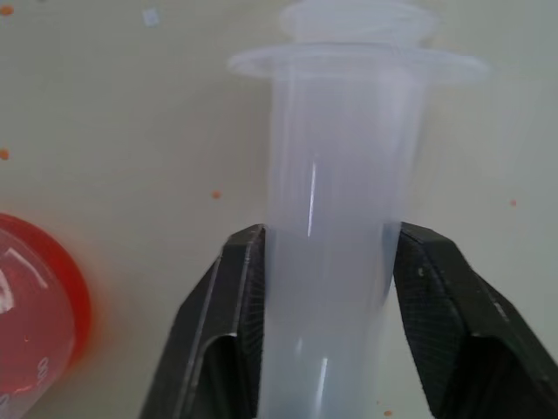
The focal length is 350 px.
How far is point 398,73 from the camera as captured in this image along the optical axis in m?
0.075

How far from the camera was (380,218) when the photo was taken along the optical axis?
84 millimetres

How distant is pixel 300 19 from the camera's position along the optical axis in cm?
9.0

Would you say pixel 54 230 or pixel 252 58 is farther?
pixel 54 230

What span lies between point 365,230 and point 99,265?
0.316ft

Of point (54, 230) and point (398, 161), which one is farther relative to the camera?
point (54, 230)

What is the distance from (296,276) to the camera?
0.289 feet

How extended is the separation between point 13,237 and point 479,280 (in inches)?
5.31

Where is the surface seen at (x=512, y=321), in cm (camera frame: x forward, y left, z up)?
(6.1, -4.2, -2.0)

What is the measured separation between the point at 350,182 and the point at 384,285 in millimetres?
30

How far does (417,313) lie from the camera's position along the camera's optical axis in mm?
74

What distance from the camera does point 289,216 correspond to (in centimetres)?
8.6

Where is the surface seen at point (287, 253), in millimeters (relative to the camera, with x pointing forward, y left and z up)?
(88, -3, -11)

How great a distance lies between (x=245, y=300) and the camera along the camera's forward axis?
0.065 m

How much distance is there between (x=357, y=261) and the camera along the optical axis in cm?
8.6

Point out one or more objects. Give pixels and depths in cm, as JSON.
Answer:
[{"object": "syringe", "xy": [336, 228], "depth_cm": 8.3}]

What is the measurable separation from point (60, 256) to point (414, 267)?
0.119 m

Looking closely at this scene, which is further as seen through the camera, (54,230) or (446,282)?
(54,230)
